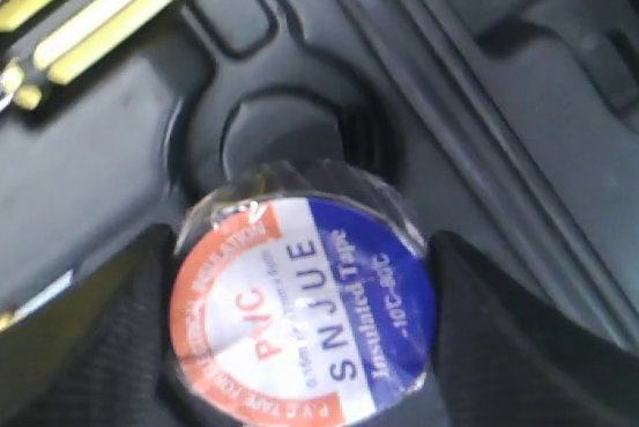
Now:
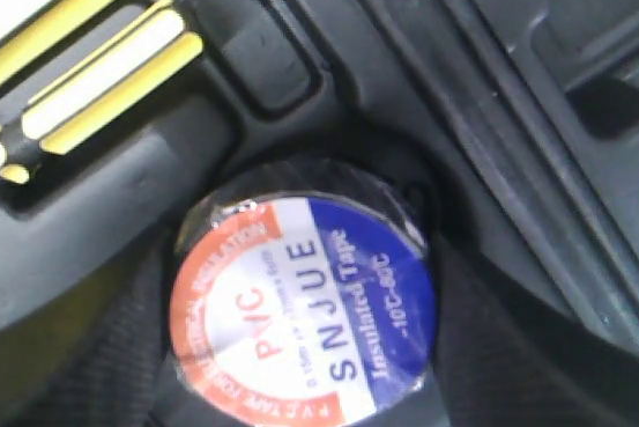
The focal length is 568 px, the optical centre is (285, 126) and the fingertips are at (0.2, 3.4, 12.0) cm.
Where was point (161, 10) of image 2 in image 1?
out of view
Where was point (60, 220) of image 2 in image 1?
[65, 135]
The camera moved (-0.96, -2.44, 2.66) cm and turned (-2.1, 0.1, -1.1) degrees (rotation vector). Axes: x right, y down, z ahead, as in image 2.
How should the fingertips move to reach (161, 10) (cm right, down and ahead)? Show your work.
In image 1: out of view, so can't triangulate
Estimated depth ≈ 11.6 cm
Right of the camera = (x - centre x) × depth / focal length = (161 - 285) × 11.6 / 568 = -2.5 cm
Down from the camera = (y - centre y) × depth / focal length = (10 - 126) × 11.6 / 568 = -2.4 cm
Offset = (right, down, depth) - fingertips = (-2.5, -2.4, 11.6) - (0.2, 3.4, 12.0) = (-2.7, -5.8, -0.4) cm
Would closing now pinch that exact spot? no
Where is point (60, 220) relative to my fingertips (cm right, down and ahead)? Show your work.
In image 1: (65, 135)
Lens distortion: small
With the camera's turn undone = (65, 135) rotated by (2.1, -0.1, 1.1) degrees = (64, 110)
Disparity in y = 110 - 220 = -110 px
Pixels from centre = 110 - 126 = -16 px
Depth = (focal length × move down - pixels from centre × move ahead) / disparity = (568 × (-2.44) - (-16) × 2.66) / (-110) = (-1385.92 - (-42.56)) / (-110) = -1343.36 / (-110) = 12.2 cm
Right of the camera = (x - centre x) × depth / focal length = (60 - 285) × 12.2 / 568 = -4.8 cm
Down from the camera = (y - centre y) × depth / focal length = (220 - 126) × 12.2 / 568 = 2.0 cm
Offset = (right, down, depth) - fingertips = (-4.8, 2.0, 12.2) - (0.2, 3.4, 12.0) = (-5.0, -1.4, 0.2) cm
Would closing now pinch that exact spot? maybe
